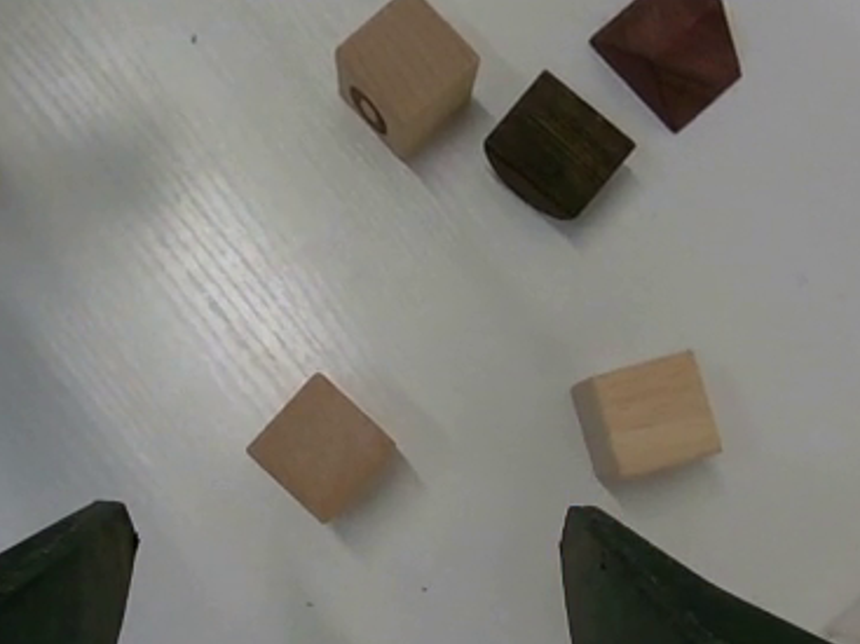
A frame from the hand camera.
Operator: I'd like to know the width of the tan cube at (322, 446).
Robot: It measures about 0.033m.
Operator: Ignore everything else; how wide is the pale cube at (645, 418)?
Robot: I'd say 0.036m.
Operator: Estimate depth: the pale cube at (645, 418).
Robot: Estimated at 0.251m.
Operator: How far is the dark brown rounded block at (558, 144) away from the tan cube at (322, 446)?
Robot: I'd say 0.112m.
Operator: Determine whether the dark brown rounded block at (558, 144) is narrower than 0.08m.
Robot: yes
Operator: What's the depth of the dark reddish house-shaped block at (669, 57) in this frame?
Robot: I'd estimate 0.274m.
